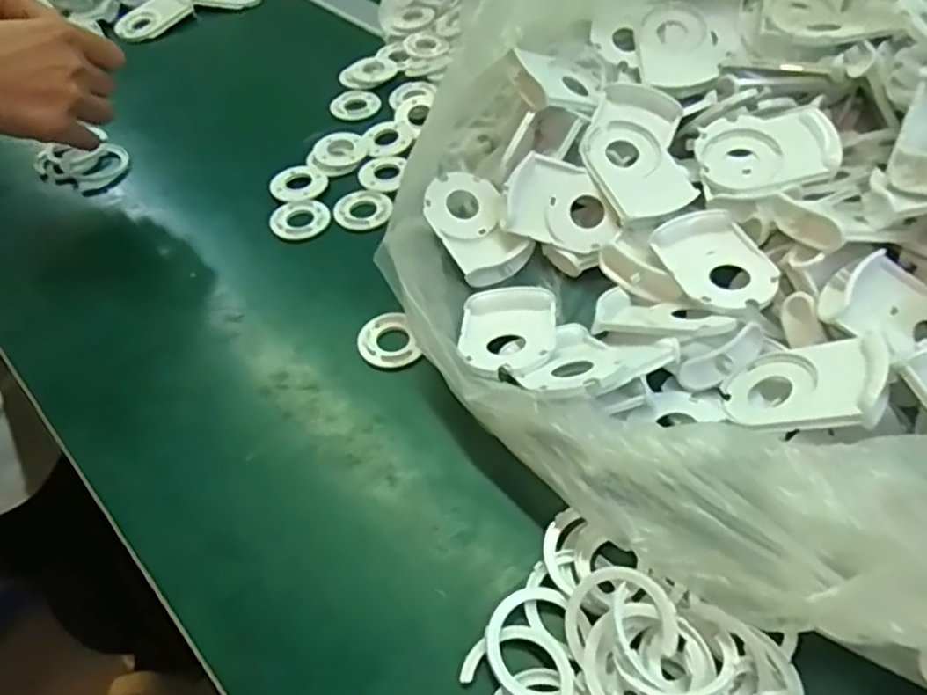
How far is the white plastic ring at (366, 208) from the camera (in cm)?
53.8
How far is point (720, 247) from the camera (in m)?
0.421
